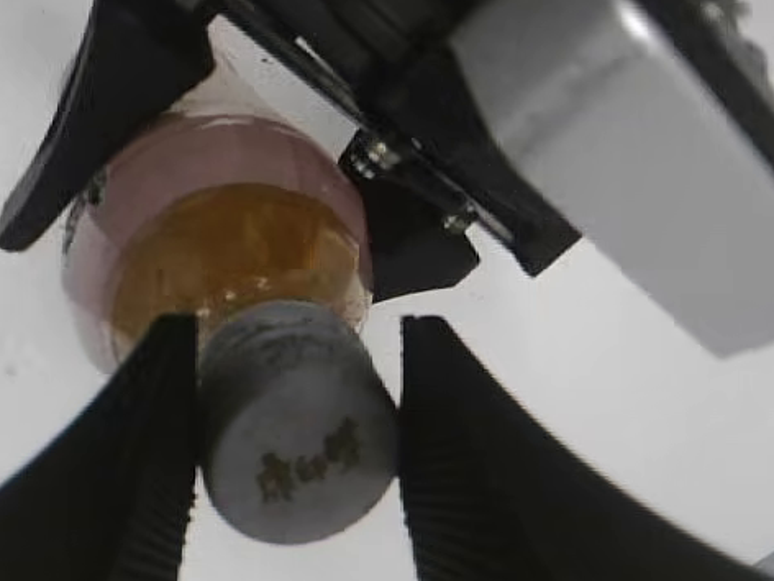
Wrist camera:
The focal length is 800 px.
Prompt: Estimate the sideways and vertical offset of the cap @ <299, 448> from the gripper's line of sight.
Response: 1 millimeter left / 3 millimeters down

